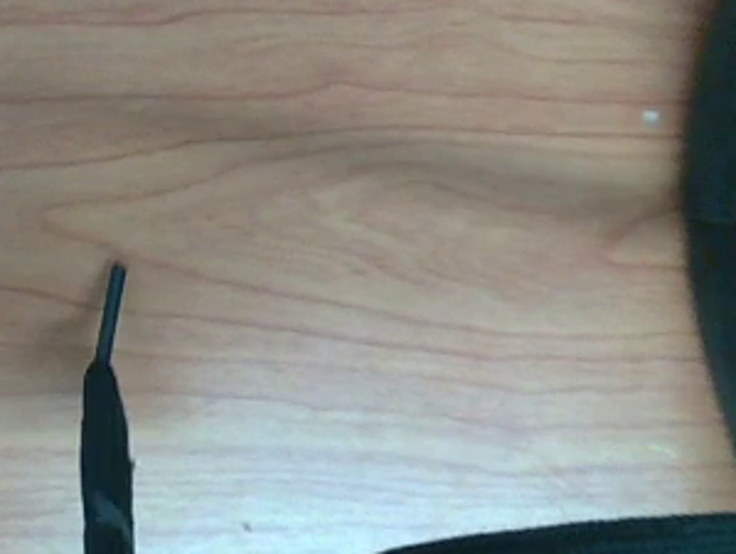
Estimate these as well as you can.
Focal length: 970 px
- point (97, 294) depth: 17.4 centimetres
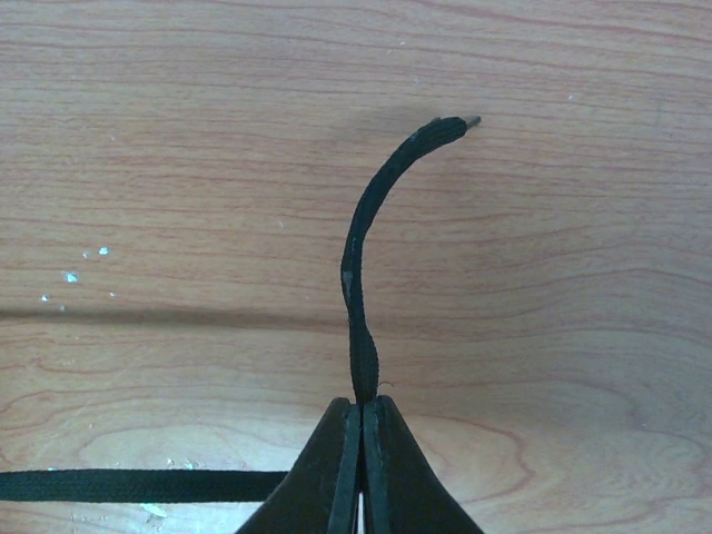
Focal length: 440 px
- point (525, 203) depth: 16.1 centimetres
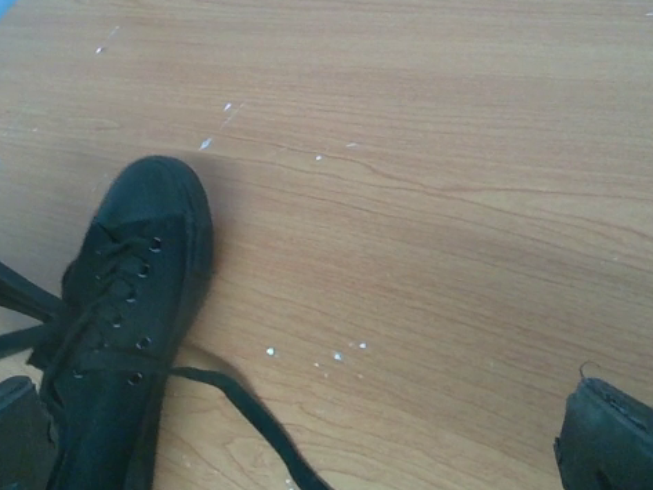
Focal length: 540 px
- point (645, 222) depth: 29.5 centimetres
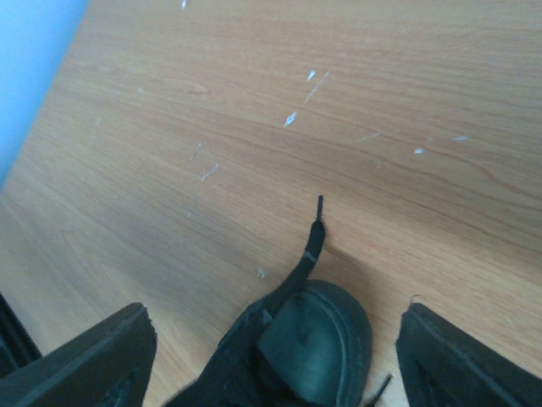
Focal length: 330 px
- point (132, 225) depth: 33.0 centimetres
